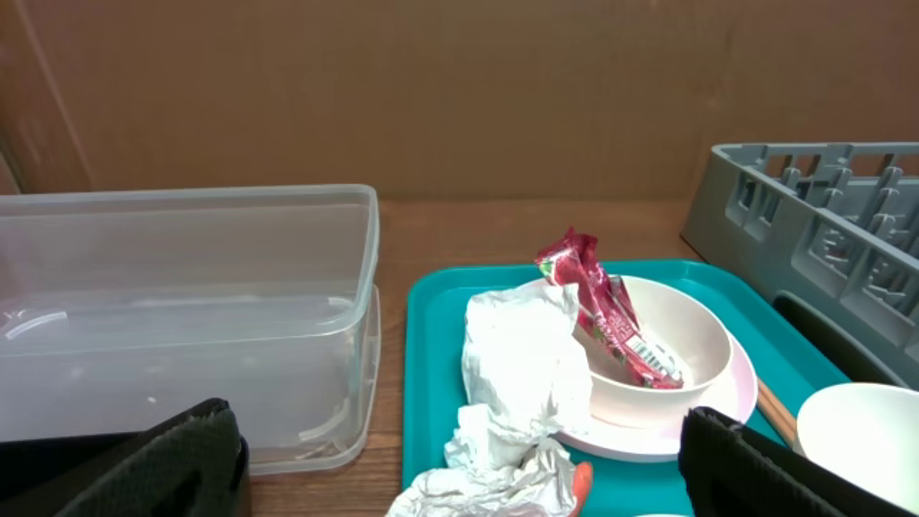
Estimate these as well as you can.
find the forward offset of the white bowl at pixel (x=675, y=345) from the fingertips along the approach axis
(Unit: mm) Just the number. 205
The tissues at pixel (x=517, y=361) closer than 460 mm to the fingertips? Yes.
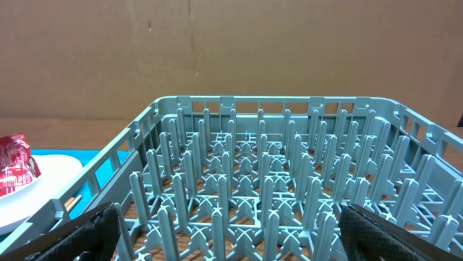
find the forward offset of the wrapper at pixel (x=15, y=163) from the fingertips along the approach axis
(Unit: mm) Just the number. 234
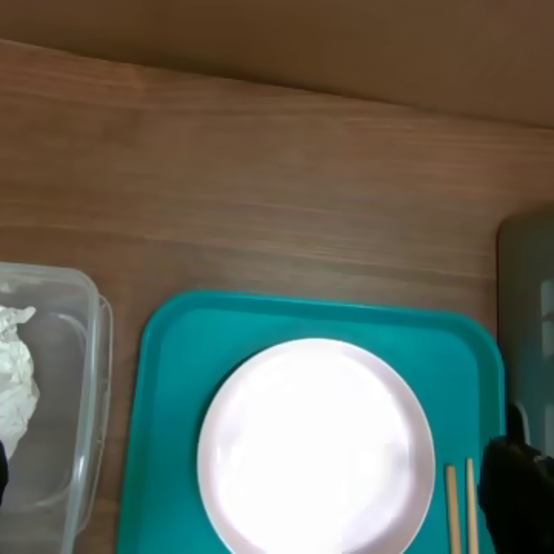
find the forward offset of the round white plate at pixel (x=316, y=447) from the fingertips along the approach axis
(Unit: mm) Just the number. 231
